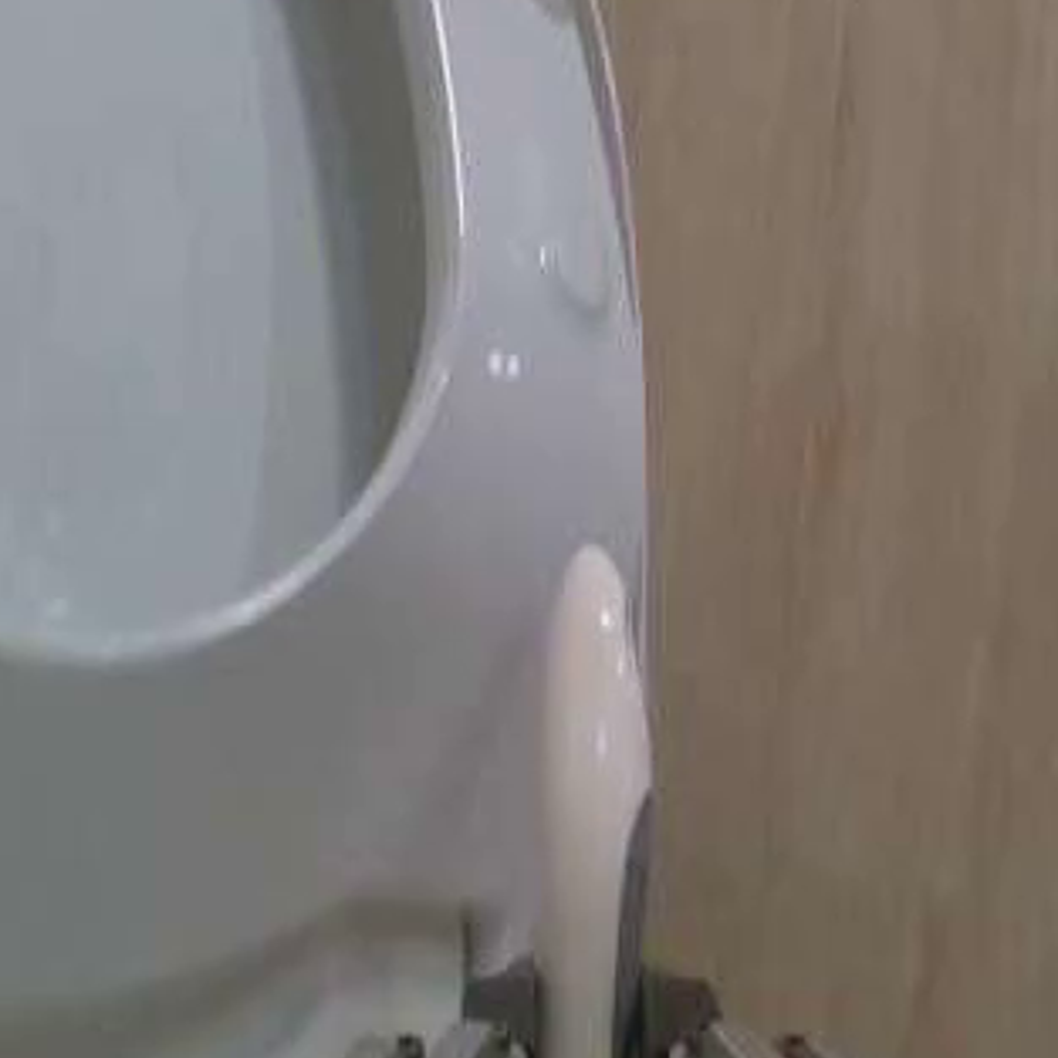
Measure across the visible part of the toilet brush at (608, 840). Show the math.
Actual span ≈ 2.0 cm
Edges: (540, 839), (648, 841)
Apparent span = √((648 − 540)² + (841 − 839)²) = 108 px
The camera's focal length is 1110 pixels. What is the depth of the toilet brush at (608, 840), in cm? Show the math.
Depth = focal length × actual span ÷ apparent span = 1110 × 2.0 ÷ 108 = 20.6 cm
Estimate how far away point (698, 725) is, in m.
0.733
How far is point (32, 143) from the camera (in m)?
0.321
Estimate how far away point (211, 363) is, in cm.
34.6
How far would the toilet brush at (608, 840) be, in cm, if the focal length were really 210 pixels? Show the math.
Depth = focal length × actual span ÷ apparent span = 210 × 2.0 ÷ 108 = 3.9 cm
